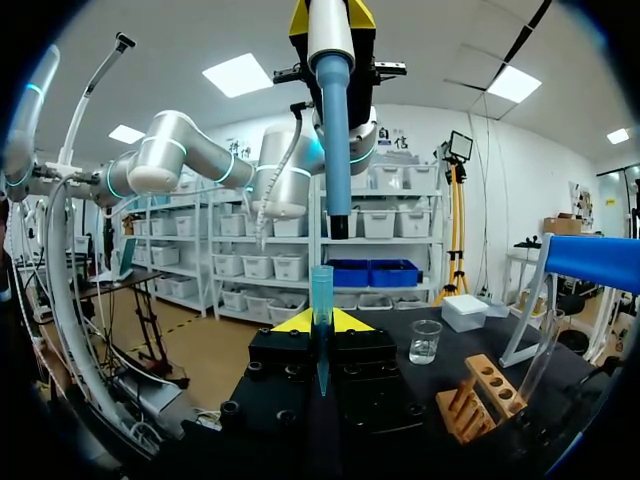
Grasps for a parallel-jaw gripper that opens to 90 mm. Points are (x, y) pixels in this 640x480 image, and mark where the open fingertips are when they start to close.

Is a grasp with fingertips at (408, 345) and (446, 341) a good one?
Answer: Yes

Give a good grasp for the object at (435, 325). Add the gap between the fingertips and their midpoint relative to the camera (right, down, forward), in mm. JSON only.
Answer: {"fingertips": [[404, 336], [444, 339]], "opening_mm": 89, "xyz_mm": [208, 218, 364]}

